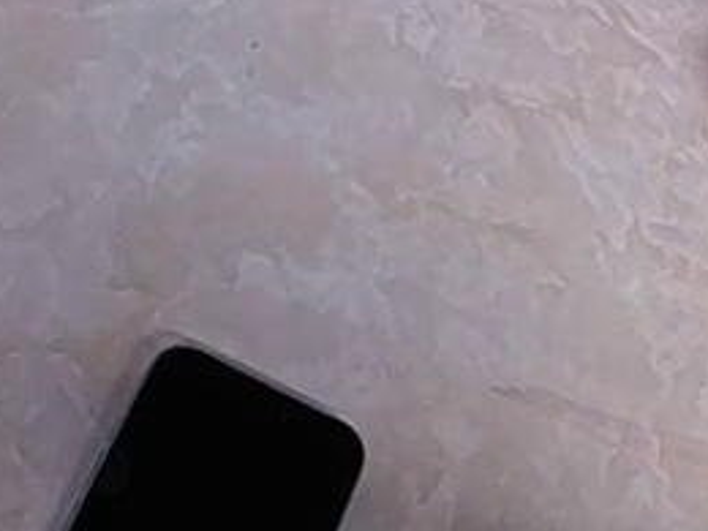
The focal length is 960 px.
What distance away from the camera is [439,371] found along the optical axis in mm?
323

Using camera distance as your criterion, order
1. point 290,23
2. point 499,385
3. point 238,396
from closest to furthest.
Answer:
point 238,396 → point 499,385 → point 290,23

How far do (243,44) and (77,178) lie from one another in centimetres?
8.6

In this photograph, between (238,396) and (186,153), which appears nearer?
(238,396)

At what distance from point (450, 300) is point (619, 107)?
135 millimetres

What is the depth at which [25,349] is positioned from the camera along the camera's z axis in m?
0.28

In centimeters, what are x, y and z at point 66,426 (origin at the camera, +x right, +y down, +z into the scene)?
(-8.4, 4.8, 27.2)

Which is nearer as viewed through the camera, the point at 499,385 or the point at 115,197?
the point at 115,197

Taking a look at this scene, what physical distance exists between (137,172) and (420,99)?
11.7cm

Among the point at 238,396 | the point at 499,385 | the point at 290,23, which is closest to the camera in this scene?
the point at 238,396

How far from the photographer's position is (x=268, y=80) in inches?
13.65

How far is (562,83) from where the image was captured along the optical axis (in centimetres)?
40.0

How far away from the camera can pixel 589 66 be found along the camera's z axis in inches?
16.16

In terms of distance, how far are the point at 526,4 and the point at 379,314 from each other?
174 millimetres

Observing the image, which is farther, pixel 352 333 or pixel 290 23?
pixel 290 23

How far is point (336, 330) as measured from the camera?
0.32 m

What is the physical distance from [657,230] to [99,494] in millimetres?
245

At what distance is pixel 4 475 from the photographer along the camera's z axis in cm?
26.0

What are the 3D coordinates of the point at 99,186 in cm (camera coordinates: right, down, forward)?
(-8.3, -2.5, 30.6)

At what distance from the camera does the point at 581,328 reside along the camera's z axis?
351 mm

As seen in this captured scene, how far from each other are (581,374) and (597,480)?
4.0 cm

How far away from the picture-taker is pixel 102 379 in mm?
282

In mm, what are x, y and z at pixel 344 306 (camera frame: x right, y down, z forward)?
(-3, 14, 321)
